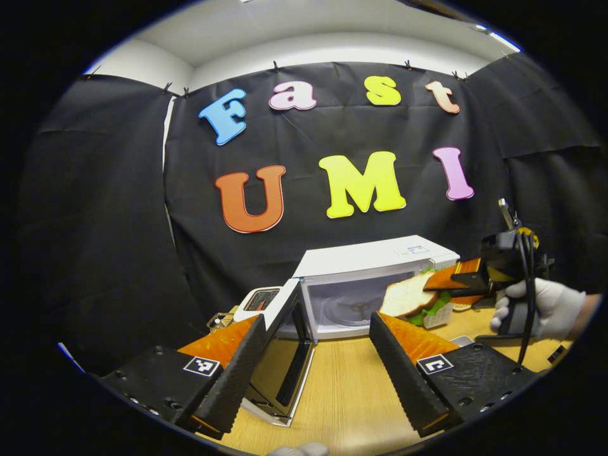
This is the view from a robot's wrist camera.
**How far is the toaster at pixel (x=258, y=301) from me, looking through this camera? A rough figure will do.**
50 cm.

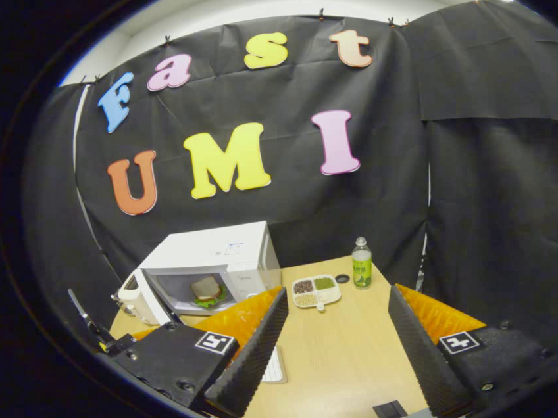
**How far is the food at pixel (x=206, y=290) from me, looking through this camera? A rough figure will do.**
66 cm.

